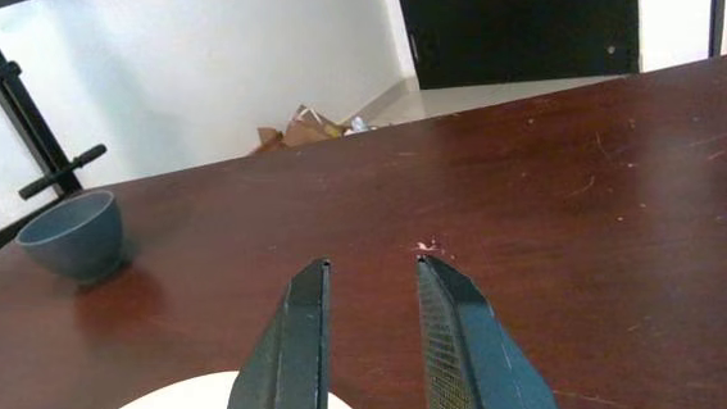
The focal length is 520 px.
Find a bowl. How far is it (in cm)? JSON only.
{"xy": [73, 239], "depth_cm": 46.6}
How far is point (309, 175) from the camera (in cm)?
56.7
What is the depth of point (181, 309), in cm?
40.9
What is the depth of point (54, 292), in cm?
51.1
